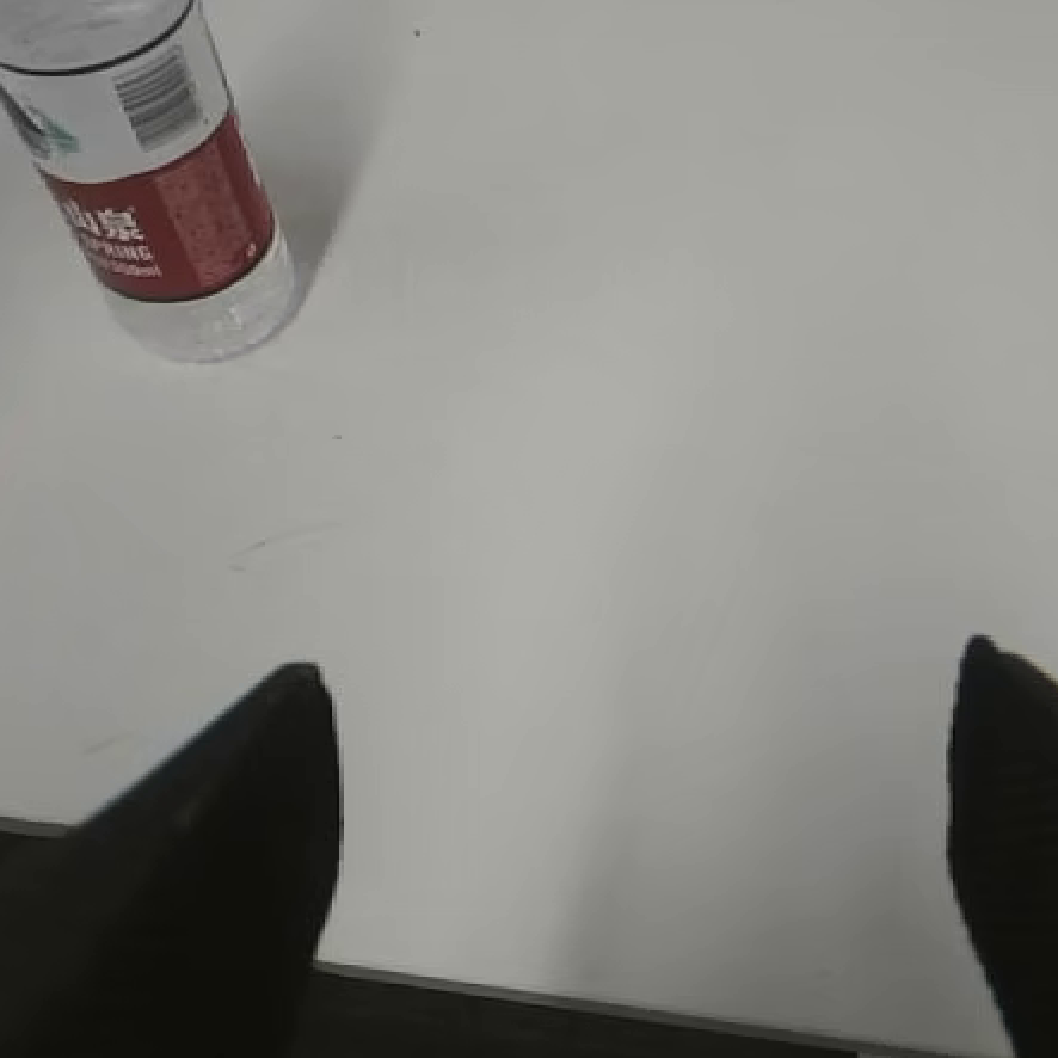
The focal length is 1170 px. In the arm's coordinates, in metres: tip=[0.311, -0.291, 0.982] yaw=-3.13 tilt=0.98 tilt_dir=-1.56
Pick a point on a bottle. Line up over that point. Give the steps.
Bottle: at (101, 56)
Where the gripper would land: (621, 1038)
Error right in the picture ≈ -0.139 m
Error up in the picture ≈ 0.225 m
Picture right, in the arm's axes = (cos(yaw), sin(yaw)) = (cos(-3.13), sin(-3.13)) = (-1.000, -0.012)
Picture up, in the arm's axes = (-sin(yaw), cos(yaw)) = (0.012, -1.000)
Move = error right * picture right + error up * picture up = -0.139 * (-1.000, -0.012) + 0.225 * (0.012, -1.000) = (0.142, -0.223) m
Goal = tip + move = (0.311, -0.291) + (0.142, -0.223) = (0.453, -0.514) m
Length of the move = sqrt(0.142^2 + (-0.223)^2) = 0.264 m
Already lined up (within 0.02 m)? 0.264 >= 0.02, so no
